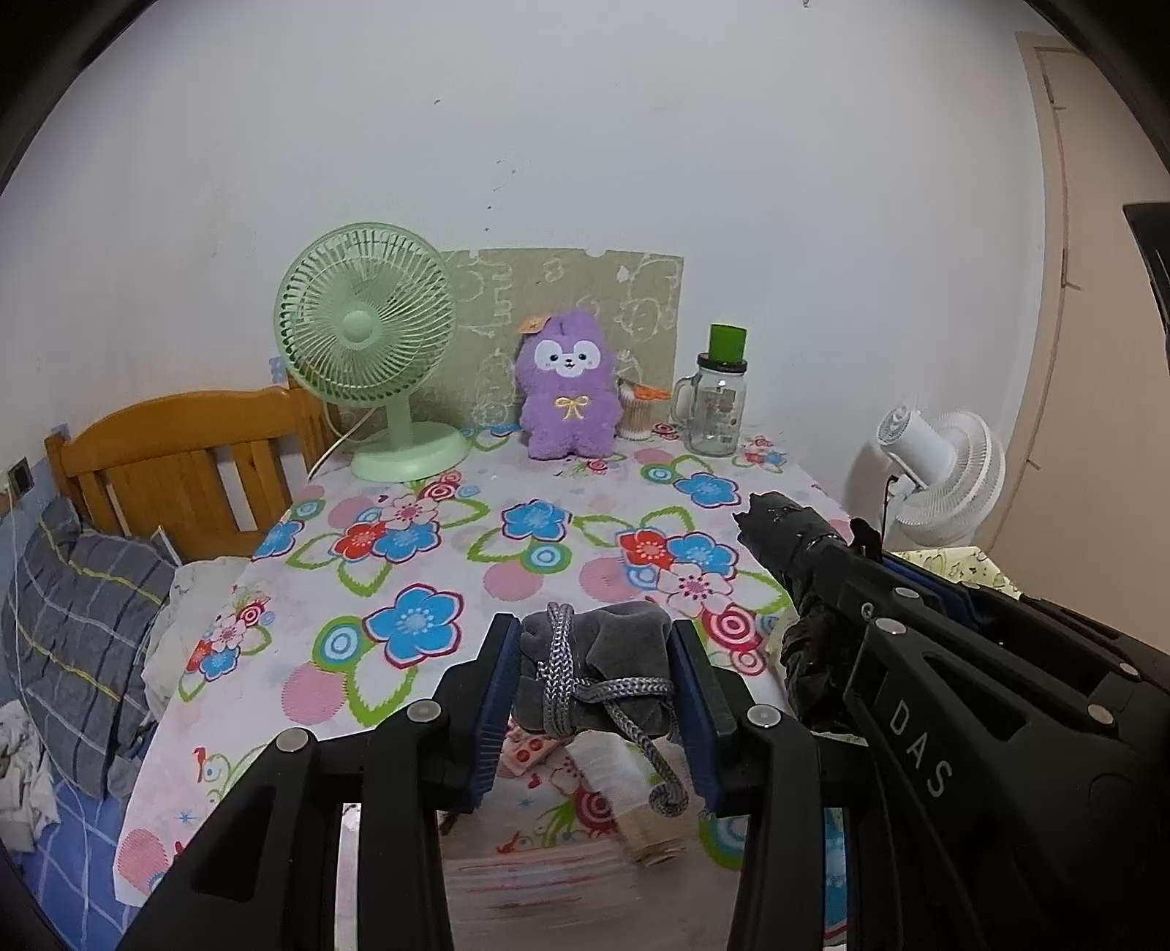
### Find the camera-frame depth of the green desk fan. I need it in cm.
39.3 cm

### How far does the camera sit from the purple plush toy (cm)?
58.2 cm

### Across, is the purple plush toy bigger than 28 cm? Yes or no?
No

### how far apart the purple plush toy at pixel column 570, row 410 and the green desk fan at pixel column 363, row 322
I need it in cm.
28.8 cm

